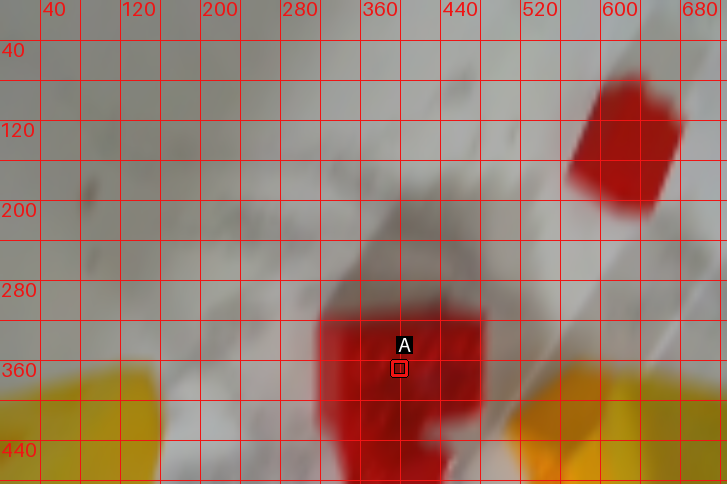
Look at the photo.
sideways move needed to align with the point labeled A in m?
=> That's 0.005 m right.
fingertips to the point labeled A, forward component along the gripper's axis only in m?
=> About 0.061 m, forward only.
